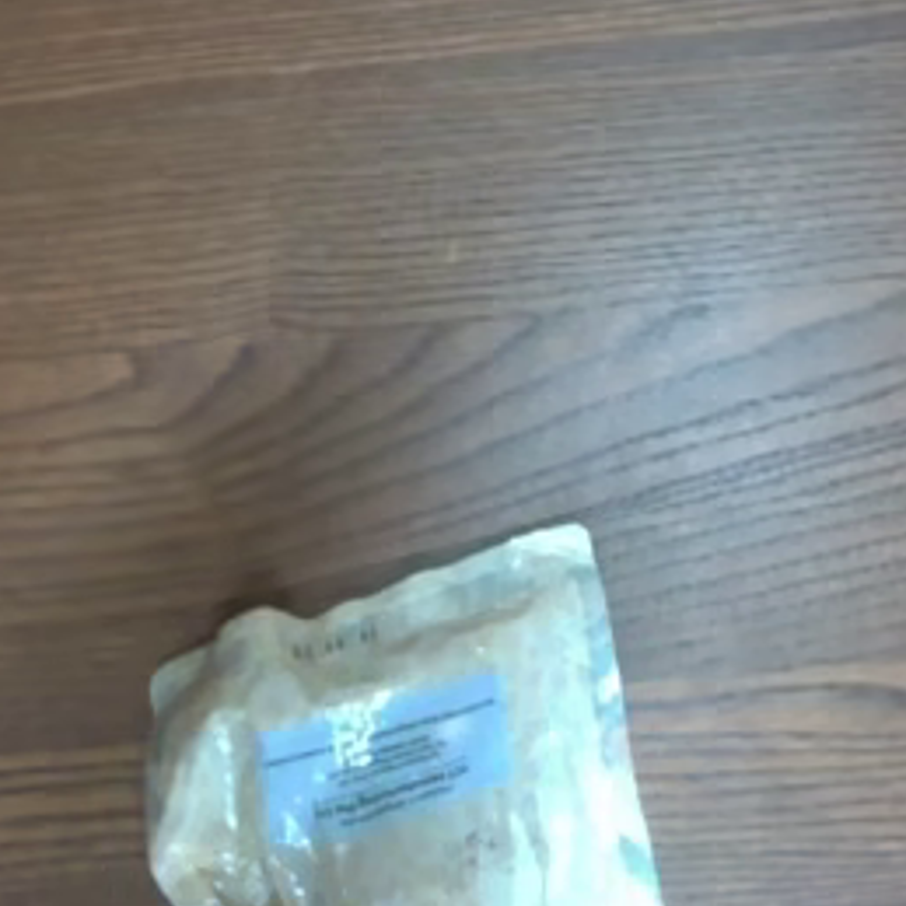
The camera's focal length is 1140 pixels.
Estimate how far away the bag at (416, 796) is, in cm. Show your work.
Actual size: about 14.0 cm
Opposite edges: (152, 851), (628, 752)
Size in pixels = sqrt((628 - 152)^2 + (851 - 752)^2) = 486 px
Depth = focal length * actual size / size in pixels = 1140 * 14.0 / 486 = 32.8 cm
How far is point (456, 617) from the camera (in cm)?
35.2
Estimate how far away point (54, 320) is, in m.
0.37
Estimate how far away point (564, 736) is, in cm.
33.0
